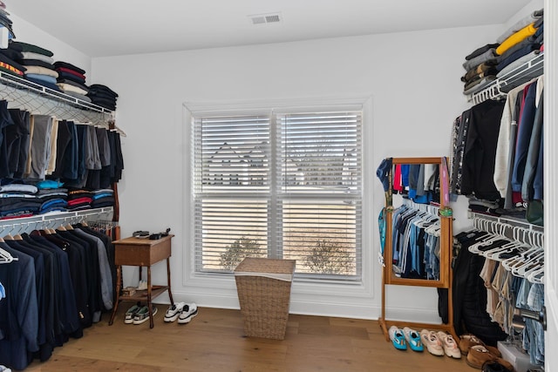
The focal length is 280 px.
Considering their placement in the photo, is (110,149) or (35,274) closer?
(35,274)

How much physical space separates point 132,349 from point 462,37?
3891 mm

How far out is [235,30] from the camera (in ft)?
8.64

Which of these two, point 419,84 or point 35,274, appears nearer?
point 35,274

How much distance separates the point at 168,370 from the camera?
6.45 feet

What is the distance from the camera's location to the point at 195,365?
6.63 feet

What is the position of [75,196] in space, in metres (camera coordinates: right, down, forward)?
(-1.98, 0.10, 2.73)

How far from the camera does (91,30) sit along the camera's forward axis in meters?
2.62

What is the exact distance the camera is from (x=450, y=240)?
7.73 feet

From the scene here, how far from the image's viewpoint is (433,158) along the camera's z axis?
2.39 metres

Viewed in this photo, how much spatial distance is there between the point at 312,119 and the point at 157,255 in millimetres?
2017

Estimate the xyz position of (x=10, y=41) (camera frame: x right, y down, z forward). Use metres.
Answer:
(-2.07, -1.12, 2.16)

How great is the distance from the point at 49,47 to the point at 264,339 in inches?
133

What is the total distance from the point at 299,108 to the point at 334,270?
168 centimetres

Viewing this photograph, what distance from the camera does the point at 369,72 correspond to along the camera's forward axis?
8.95 feet

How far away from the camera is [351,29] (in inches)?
103

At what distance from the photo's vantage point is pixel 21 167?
206cm

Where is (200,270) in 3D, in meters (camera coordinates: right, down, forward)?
(-0.85, 0.92, 3.05)

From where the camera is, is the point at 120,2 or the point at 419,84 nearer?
the point at 120,2

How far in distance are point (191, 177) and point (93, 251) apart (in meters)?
1.13

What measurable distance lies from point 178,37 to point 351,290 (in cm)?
301
